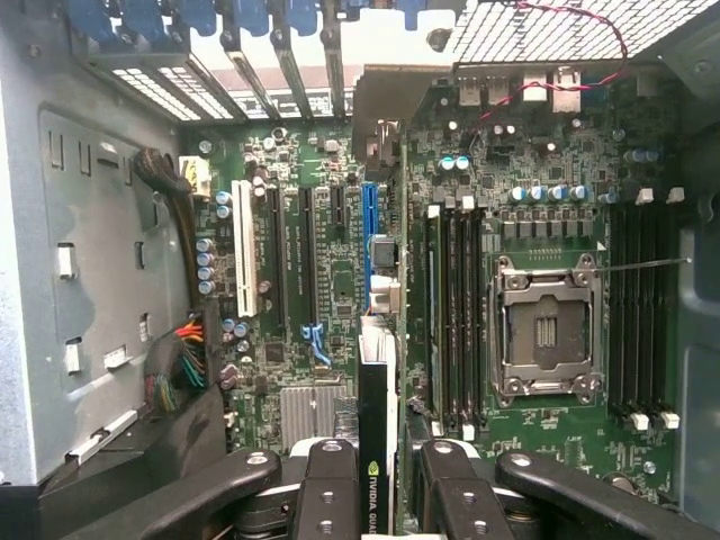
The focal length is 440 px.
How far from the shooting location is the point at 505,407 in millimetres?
302

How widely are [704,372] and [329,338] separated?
0.793ft

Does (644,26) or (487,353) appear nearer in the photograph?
(644,26)

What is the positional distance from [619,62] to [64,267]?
302 millimetres

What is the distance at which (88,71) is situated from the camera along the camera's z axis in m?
0.189

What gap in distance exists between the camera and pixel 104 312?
19.8 cm

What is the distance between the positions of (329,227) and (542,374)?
6.81 inches

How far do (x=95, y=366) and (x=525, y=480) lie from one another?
17.8 cm

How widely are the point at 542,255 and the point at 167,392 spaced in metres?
0.243

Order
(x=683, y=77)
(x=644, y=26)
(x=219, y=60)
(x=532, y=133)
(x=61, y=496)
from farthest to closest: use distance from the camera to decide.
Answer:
(x=532, y=133) → (x=683, y=77) → (x=644, y=26) → (x=219, y=60) → (x=61, y=496)

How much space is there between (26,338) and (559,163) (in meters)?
0.299

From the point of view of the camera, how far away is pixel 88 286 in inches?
7.38

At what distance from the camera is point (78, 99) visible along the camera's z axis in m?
0.183

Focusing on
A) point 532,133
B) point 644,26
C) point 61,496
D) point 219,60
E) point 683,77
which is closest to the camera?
point 61,496

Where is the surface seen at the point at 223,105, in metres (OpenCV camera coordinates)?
(-0.077, -0.096, 0.249)

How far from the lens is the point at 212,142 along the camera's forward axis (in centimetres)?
28.7

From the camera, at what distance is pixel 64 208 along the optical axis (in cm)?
17.3

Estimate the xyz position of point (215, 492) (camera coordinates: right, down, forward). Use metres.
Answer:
(-0.028, 0.043, 0.086)

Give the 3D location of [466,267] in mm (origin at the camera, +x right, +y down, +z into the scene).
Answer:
(71, -5, 292)

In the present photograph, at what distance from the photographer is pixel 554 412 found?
30.2 centimetres

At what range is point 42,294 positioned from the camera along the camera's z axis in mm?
159

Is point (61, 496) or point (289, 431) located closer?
point (61, 496)

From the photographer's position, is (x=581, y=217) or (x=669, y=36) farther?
(x=581, y=217)
